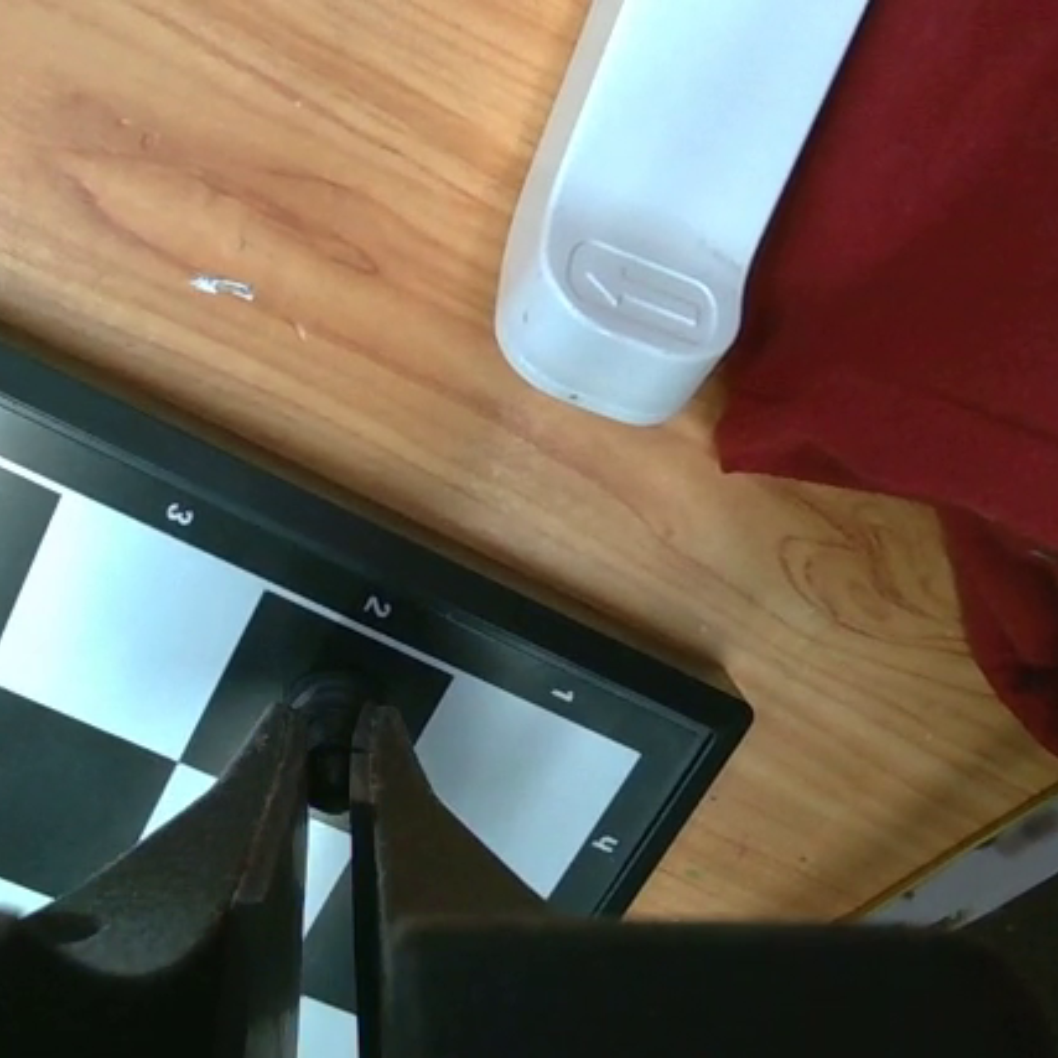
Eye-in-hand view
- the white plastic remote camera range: 13.4 centimetres.
